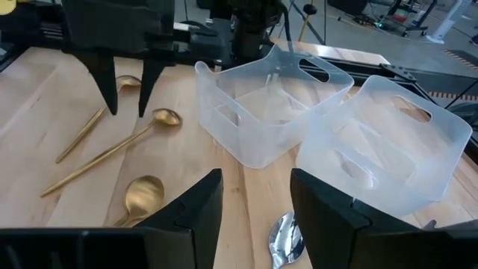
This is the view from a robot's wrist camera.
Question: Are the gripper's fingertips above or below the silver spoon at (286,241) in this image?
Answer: above

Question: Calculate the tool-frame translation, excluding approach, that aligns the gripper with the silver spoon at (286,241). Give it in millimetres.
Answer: right: 36mm / down: 119mm

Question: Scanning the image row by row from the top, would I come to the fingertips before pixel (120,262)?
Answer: yes

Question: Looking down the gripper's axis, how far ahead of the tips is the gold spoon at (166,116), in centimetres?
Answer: approx. 21.3cm

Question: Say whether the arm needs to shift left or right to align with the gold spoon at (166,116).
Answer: left

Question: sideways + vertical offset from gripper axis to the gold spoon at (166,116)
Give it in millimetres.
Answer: left: 104mm / down: 33mm

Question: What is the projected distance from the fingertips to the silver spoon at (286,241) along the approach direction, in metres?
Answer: approx. 0.084m

